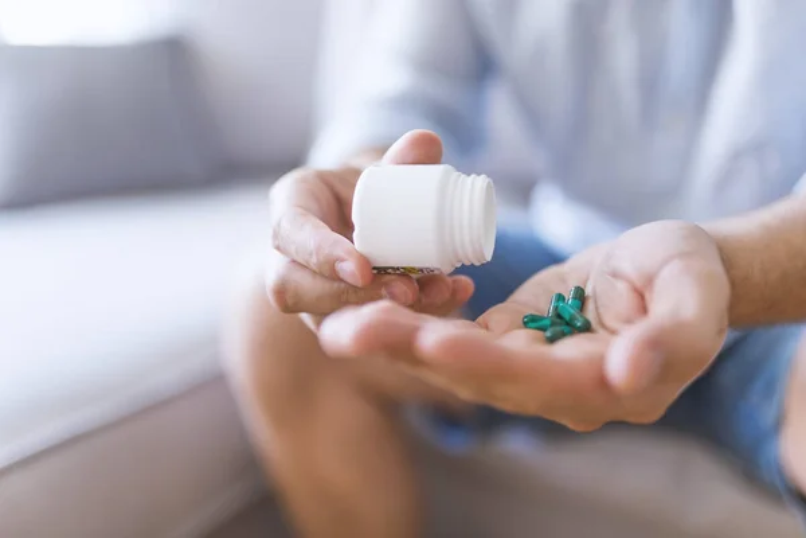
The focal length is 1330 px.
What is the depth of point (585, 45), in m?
0.91
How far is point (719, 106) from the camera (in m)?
0.84
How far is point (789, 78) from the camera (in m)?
0.82
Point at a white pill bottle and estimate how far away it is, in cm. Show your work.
Location: (423, 218)
Opposite edges: (352, 215), (495, 222)
Apparent span = √((495 - 352)² + (222 - 215)²) = 143 px
True span ≈ 6.8 cm
Distance = focal length × true span / apparent span = 1330 × 6.8 / 143 = 63.2 cm
